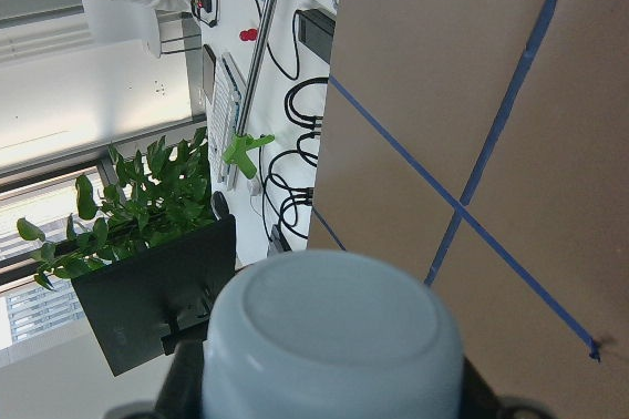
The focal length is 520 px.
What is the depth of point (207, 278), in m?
1.09
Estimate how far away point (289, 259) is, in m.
0.14
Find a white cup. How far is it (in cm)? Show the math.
Position in the image: (332, 349)
Edges: (206, 347), (461, 347)
Apparent size = 461 - 206 = 255 px
True size ≈ 5.7 cm
Distance = focal length * true size / apparent size = 520 * 5.7 / 255 = 11.6 cm
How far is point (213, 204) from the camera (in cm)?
166.2
